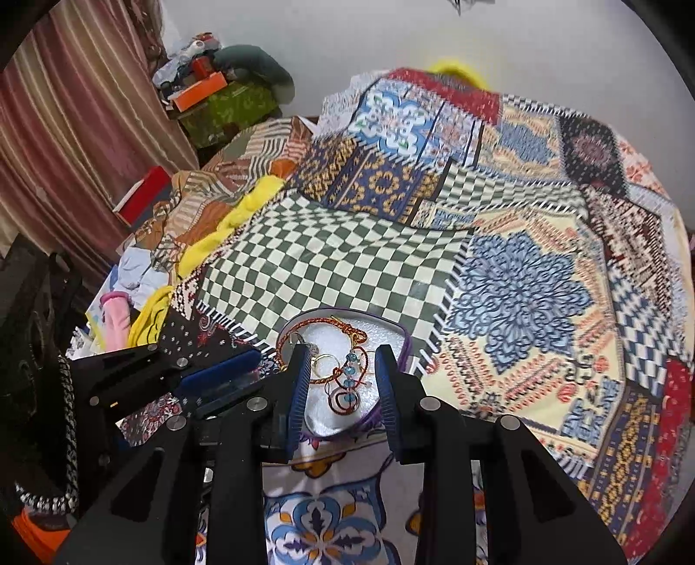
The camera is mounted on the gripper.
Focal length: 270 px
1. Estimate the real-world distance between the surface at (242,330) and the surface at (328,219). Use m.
about 0.156 meters
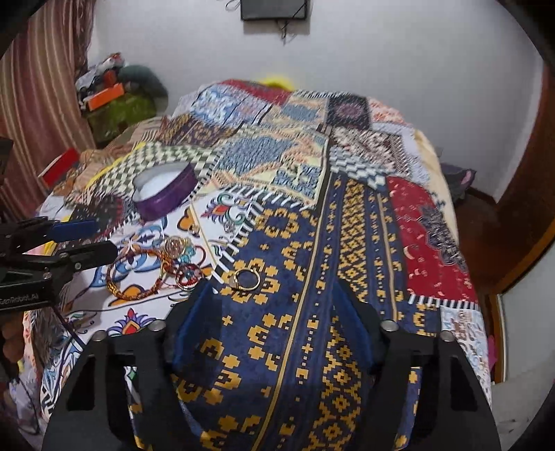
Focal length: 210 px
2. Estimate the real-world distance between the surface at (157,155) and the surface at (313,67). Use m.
about 1.184 meters
